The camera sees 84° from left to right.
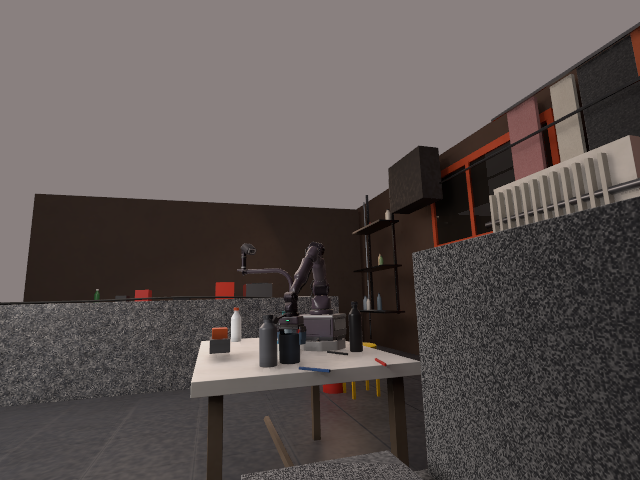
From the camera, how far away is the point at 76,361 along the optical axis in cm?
376.9

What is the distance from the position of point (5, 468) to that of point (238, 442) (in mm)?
1381

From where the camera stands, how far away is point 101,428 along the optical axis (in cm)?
281.2

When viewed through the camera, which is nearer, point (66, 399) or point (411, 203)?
point (66, 399)

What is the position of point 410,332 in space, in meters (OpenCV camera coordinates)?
(1.571, 1.605, 6.147)

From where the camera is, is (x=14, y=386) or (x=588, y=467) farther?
(x=14, y=386)

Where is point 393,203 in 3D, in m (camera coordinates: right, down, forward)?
(1.156, -0.574, 5.569)

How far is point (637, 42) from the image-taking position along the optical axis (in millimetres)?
2730

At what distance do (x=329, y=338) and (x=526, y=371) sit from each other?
51.44 inches

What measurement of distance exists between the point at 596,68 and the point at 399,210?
286.8 centimetres

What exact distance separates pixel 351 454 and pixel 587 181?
276.1 centimetres

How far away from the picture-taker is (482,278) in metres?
0.646

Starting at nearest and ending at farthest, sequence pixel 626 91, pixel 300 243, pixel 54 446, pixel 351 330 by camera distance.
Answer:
pixel 351 330
pixel 54 446
pixel 626 91
pixel 300 243

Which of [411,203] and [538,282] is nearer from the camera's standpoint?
[538,282]

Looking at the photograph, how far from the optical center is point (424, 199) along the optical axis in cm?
489.1

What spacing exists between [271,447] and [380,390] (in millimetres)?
1683

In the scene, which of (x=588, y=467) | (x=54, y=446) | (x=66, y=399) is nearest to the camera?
(x=588, y=467)

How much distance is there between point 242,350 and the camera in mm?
1888

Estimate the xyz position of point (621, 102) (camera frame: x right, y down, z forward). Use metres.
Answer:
(2.423, -1.105, 2.847)

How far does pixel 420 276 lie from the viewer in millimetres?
838

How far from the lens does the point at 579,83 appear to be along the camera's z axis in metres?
3.179

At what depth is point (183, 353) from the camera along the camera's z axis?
13.385 ft

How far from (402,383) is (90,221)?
273.90 inches
